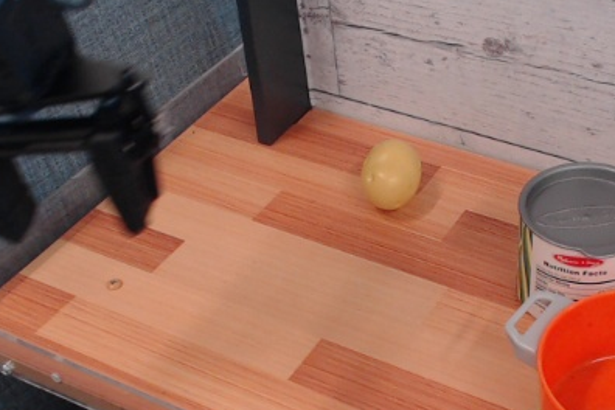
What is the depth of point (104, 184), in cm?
35.9
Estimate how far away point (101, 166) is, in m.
0.35
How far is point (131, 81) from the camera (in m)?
0.34
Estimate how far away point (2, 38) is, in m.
0.32
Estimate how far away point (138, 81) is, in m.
0.34
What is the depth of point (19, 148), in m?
0.36
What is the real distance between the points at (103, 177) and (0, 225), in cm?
5.7
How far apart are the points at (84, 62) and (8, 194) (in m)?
0.07
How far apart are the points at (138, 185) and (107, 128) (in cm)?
2.6
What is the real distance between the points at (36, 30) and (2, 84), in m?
0.03
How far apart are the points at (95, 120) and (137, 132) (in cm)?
1.9
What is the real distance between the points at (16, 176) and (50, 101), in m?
0.07
